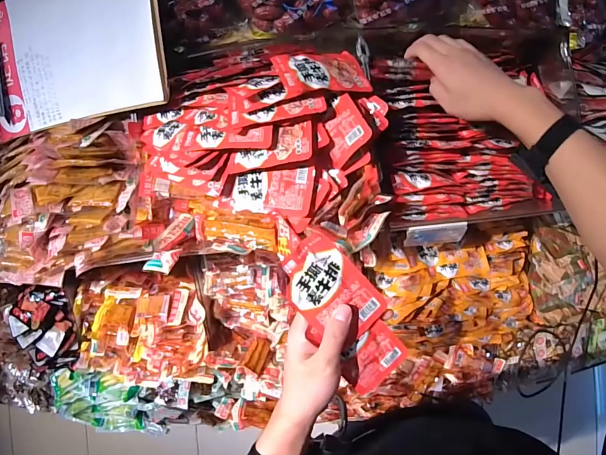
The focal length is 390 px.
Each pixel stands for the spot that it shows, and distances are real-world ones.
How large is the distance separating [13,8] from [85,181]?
28.1 centimetres

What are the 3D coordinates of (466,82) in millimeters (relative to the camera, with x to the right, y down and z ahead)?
(178, -159, 378)

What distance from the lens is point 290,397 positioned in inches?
13.54

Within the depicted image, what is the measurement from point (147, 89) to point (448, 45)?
0.366 metres

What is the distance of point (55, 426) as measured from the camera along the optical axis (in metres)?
1.462

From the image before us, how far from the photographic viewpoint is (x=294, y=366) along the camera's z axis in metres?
0.349

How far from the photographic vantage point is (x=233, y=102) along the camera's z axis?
42.7cm

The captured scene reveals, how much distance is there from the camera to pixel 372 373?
1.254 ft

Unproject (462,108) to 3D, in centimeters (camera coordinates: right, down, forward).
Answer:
(17.8, -13.4, 39.4)

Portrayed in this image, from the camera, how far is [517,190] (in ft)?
1.592

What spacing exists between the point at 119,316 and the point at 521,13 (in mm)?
821

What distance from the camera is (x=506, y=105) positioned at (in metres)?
0.355

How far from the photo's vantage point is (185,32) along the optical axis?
42.9 centimetres

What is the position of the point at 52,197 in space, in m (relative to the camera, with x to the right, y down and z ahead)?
(-0.340, -0.044, 0.449)

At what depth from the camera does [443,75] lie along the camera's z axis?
39.5 cm
